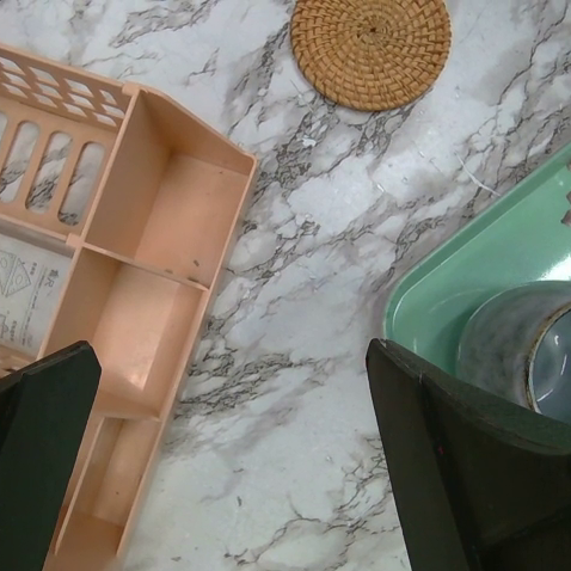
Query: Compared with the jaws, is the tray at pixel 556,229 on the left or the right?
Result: right
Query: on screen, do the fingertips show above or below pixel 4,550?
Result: above
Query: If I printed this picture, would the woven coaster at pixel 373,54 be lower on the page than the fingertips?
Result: no
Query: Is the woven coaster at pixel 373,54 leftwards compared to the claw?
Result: no
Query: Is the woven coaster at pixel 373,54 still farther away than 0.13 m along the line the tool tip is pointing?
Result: yes
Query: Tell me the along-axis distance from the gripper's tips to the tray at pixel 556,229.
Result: 0.144 m
